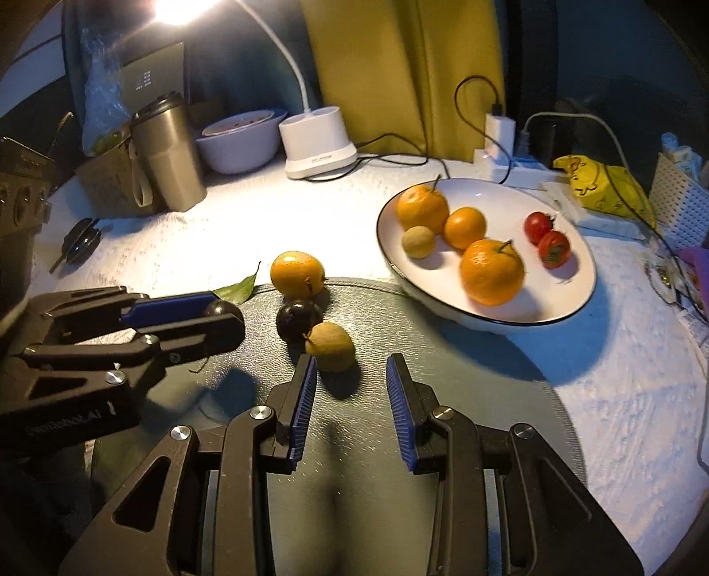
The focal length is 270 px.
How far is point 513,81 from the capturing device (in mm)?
269

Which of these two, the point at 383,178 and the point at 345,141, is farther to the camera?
the point at 345,141

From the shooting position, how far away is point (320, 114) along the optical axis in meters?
0.345

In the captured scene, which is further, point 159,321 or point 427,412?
point 159,321

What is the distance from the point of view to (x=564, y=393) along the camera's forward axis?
11.7 cm

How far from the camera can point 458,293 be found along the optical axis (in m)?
0.175

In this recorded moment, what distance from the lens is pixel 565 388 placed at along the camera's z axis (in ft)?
0.390

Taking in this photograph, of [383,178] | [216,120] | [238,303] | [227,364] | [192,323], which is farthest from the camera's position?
[216,120]

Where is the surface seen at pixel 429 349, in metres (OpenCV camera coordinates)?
(0.046, 0.035, 0.152)

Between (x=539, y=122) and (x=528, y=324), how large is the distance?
1.013 ft

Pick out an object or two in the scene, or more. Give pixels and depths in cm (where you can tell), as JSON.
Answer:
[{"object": "white plate", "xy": [571, 284], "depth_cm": 15.5}, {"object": "white bowl", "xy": [241, 142], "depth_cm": 32.0}, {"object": "longan", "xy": [331, 346], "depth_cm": 13.7}, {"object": "charger", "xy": [498, 133], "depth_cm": 26.1}, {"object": "yellow bag", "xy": [598, 186]}, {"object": "steel tumbler", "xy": [168, 157], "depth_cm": 26.0}]

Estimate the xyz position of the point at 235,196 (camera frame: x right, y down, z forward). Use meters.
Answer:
(-0.155, -0.125, 0.328)

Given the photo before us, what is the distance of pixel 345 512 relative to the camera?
3.76 inches

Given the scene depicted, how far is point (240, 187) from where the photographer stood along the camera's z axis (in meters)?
0.349

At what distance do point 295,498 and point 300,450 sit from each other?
0.198 ft

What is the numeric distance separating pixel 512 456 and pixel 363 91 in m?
0.415

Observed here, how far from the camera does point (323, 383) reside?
145 millimetres

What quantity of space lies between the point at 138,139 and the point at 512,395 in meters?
0.452
